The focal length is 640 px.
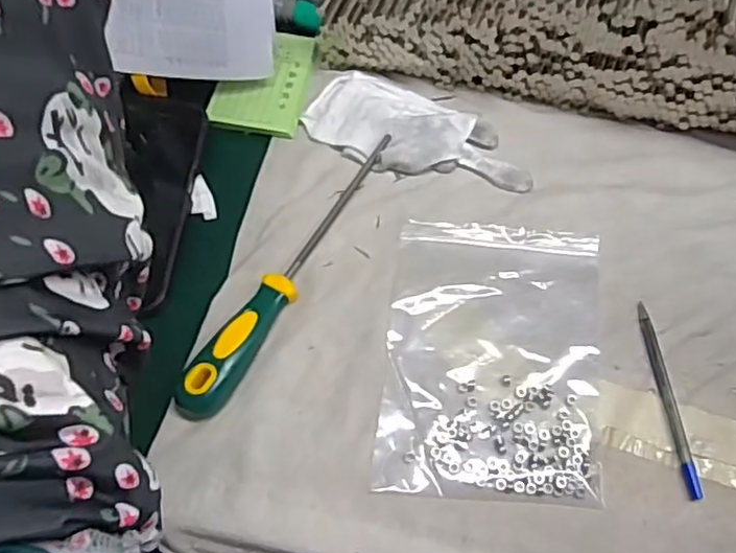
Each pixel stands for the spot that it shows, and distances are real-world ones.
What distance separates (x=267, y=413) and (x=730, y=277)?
349 millimetres

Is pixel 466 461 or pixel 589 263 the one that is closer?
pixel 466 461

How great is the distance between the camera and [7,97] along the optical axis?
0.188 meters

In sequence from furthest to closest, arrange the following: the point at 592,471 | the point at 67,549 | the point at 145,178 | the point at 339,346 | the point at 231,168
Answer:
the point at 145,178
the point at 231,168
the point at 339,346
the point at 592,471
the point at 67,549

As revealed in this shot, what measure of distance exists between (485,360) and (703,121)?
0.271m

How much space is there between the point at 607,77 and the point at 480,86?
4.11 inches

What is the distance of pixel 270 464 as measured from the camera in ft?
1.364

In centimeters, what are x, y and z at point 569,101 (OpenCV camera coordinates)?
(16.8, -14.3, 52.6)

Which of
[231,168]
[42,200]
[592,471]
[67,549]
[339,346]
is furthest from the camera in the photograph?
[231,168]

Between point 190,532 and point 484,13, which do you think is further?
point 484,13

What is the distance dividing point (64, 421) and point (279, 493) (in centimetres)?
26.0

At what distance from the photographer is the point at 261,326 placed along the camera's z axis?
44.0cm

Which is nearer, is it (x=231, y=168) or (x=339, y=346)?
(x=339, y=346)

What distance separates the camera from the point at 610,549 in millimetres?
368

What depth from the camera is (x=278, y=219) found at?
498mm

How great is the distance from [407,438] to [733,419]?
225 mm

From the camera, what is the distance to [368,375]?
43.5cm

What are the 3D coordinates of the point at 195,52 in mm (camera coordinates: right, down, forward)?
(-120, -160, 513)

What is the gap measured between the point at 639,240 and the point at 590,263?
0.144ft

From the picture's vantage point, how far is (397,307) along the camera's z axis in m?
0.458

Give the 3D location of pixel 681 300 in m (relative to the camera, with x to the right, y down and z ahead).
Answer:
(0.231, 0.017, 0.442)

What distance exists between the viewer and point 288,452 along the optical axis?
16.50 inches

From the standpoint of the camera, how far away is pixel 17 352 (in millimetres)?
173
